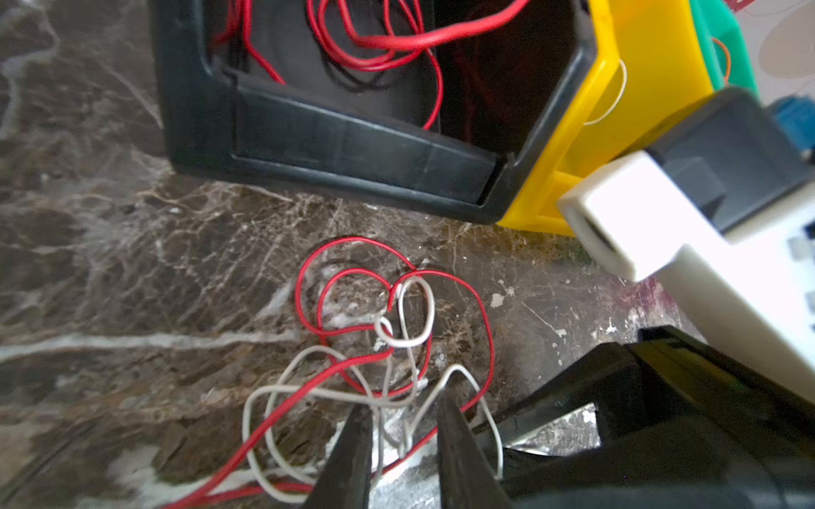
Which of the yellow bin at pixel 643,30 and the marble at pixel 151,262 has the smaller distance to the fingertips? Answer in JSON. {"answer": "marble"}
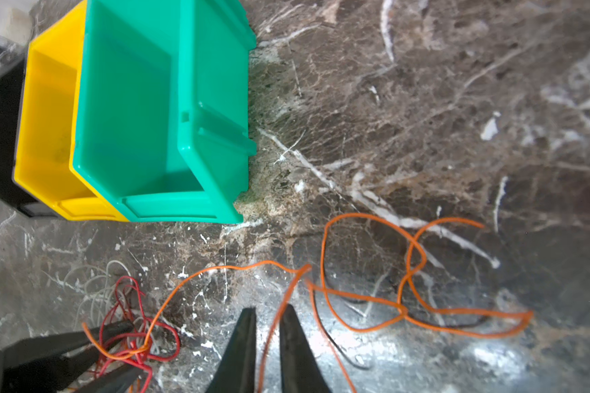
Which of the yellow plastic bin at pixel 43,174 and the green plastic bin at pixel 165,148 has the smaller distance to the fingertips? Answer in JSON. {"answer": "green plastic bin"}
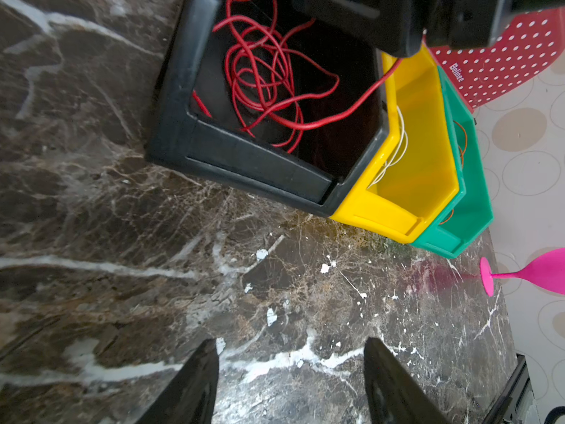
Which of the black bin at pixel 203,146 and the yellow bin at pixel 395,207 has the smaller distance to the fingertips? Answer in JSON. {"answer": "black bin"}
